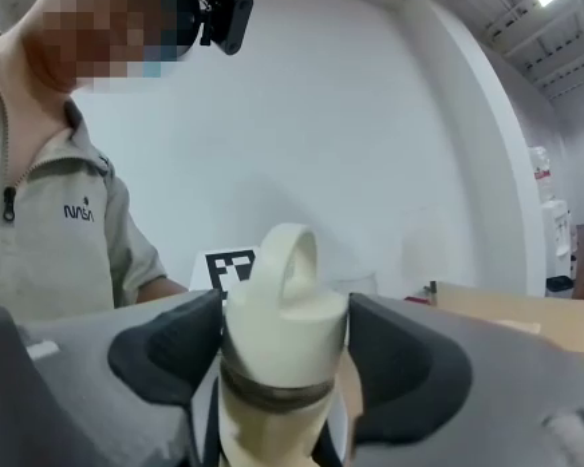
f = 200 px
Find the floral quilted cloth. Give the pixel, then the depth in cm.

Floral quilted cloth not visible

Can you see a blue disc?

No

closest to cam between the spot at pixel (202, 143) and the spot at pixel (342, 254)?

The spot at pixel (202, 143)

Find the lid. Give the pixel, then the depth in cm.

(283, 320), 8 centimetres

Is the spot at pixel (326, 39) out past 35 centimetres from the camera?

Yes

